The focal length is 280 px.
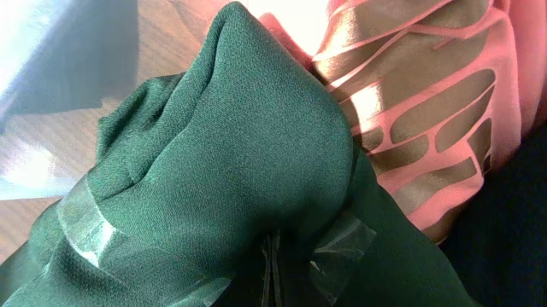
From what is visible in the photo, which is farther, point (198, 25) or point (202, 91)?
point (198, 25)

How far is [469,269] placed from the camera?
96 mm

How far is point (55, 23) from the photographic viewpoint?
5.53 inches

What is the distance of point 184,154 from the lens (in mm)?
82

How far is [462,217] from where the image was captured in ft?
0.335

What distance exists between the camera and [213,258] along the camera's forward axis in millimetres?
83

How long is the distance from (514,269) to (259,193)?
0.089 metres

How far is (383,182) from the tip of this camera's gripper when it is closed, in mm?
46

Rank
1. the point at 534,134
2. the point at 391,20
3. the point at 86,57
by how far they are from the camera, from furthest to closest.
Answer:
the point at 86,57 → the point at 534,134 → the point at 391,20

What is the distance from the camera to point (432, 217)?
9.6 cm

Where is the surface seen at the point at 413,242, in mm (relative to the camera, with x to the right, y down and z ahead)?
(45, 28, 87)

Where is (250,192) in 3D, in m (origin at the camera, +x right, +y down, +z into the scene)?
(-0.006, 0.012, 0.083)

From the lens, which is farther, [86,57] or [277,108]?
[86,57]

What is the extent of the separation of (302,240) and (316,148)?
0.030 m

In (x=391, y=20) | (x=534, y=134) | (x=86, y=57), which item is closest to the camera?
(x=391, y=20)

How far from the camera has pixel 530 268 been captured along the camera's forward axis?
9.0 cm

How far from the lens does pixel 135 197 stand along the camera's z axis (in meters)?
0.083

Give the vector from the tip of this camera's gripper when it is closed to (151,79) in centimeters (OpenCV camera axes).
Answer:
(-4.2, -6.0, 0.2)

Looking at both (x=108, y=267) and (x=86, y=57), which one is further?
(x=86, y=57)

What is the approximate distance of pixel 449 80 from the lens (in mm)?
87

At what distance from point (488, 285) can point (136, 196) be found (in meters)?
0.119

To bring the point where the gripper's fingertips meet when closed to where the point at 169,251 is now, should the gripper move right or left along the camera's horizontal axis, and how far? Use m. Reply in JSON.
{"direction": "left", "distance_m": 0.030}

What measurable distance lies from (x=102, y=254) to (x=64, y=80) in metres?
0.107

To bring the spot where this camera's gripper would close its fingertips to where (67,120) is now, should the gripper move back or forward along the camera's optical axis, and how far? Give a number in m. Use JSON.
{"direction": "forward", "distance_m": 0.050}

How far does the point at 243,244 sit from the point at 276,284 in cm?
2.4

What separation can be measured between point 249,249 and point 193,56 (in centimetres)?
10.8

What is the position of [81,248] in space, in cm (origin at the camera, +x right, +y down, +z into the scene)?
(-5.9, 3.0, 8.5)
